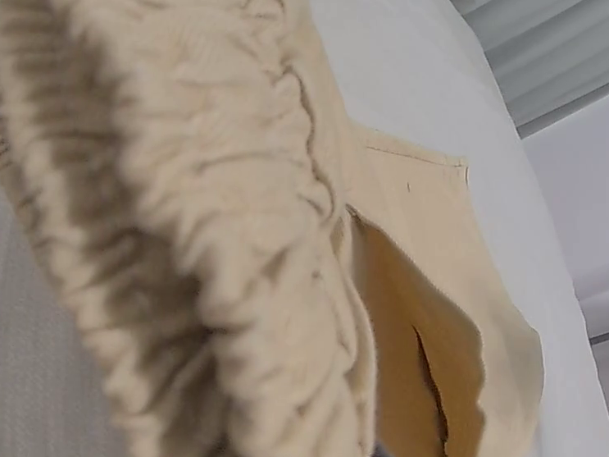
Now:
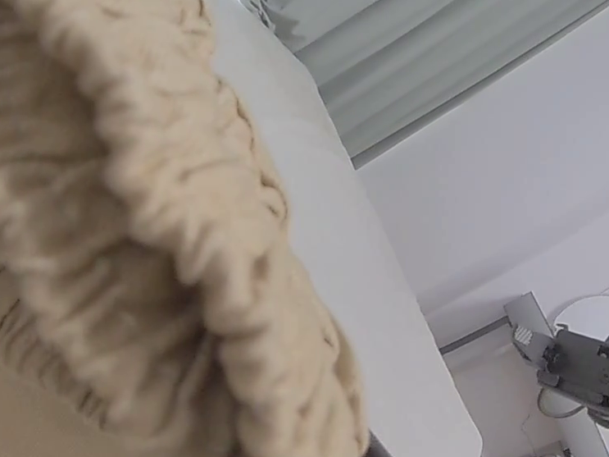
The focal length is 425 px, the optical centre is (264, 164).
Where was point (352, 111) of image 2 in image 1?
[522, 79]
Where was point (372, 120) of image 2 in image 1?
[541, 89]
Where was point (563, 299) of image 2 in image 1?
out of view
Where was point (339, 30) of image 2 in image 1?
out of view
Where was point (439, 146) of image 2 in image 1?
[602, 127]
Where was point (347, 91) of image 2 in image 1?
[517, 57]
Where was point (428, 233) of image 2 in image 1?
[581, 219]
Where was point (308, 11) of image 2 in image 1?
out of view
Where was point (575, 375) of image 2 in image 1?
out of view
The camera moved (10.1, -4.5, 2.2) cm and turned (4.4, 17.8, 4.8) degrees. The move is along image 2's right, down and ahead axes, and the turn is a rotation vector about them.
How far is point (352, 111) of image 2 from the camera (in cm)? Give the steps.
Same point in image 1: (522, 79)
Lens distortion: too large to triangulate
Estimated depth ≈ 198.0 cm
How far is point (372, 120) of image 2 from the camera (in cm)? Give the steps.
Same point in image 1: (541, 89)
Lens distortion: too large to triangulate
Estimated depth ≈ 207.5 cm
